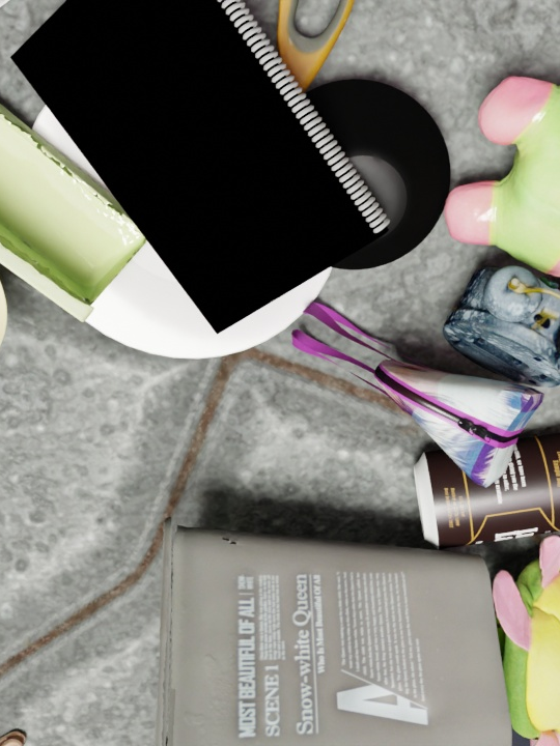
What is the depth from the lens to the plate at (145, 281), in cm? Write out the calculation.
Edge pixels: (32, 125), (320, 290)
Physical size across the view ≈ 22.0 cm
Size in the image = √((320 − 32)² + (290 − 125)²) = 332 px
Focal length ≈ 950 px
Distance = focal length × physical size / size in the image = 950 × 22.0 / 332 = 63.0 cm
